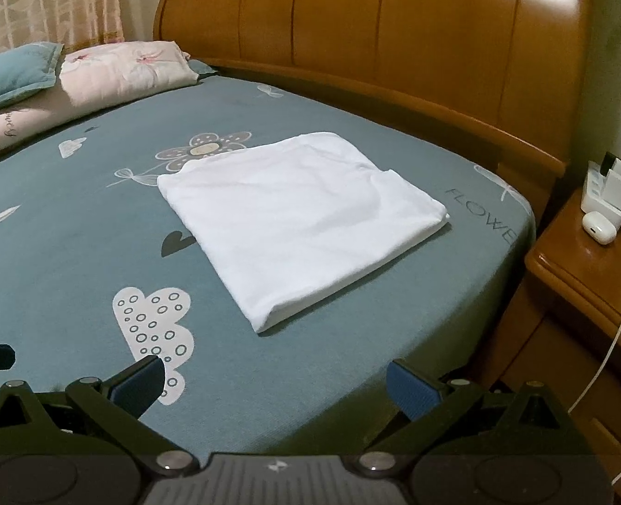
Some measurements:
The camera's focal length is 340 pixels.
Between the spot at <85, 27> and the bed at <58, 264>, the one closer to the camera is the bed at <58, 264>.
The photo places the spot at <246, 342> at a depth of 0.257 m.
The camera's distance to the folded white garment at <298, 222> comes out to 0.336 m.
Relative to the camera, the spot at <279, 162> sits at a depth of 0.430 m.
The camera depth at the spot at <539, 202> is 0.430 m.
